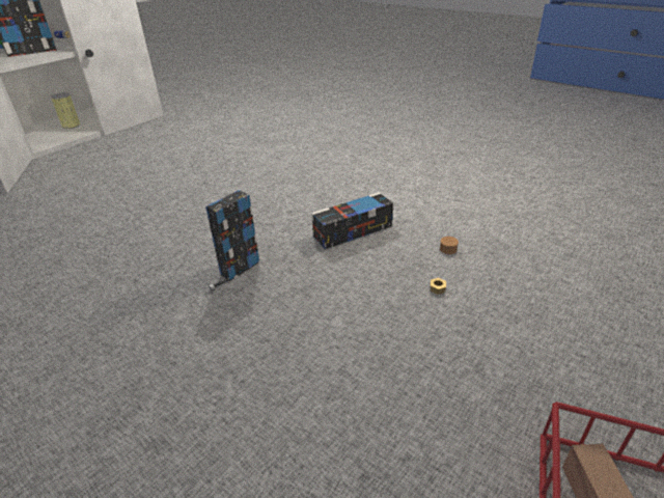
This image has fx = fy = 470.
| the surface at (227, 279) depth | 104.4 centimeters |
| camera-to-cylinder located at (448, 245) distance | 109.5 centimeters |
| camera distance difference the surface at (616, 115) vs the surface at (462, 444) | 107.2 centimeters |
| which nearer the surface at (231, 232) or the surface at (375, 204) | the surface at (231, 232) |
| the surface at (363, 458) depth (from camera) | 70.2 centimeters |
